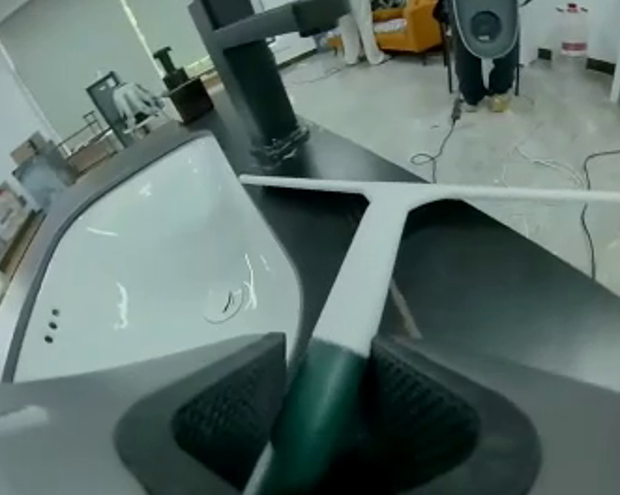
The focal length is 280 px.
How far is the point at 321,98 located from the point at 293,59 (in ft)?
6.949

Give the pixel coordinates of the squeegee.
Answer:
(362, 250)

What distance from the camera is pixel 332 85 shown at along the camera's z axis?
2.611 metres

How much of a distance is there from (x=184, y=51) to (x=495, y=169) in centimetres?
425.3

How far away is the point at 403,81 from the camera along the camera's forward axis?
2113 millimetres

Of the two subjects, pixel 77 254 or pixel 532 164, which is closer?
pixel 77 254

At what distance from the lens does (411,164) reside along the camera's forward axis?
138.9cm

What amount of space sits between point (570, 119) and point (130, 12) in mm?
4902

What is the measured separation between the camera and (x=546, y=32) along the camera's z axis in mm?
1447

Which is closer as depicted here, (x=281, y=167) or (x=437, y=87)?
(x=281, y=167)

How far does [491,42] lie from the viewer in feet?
3.299

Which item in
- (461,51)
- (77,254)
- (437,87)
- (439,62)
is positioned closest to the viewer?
(77,254)

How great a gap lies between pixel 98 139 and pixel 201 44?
6.602 ft

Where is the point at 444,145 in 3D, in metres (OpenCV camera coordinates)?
(0.744, -0.544, 1.384)

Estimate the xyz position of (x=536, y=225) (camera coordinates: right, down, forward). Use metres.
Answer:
(0.860, -0.052, 0.899)

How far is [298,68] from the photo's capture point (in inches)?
140.24

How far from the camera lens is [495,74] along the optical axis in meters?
1.267

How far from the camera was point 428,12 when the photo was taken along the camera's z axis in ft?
6.194
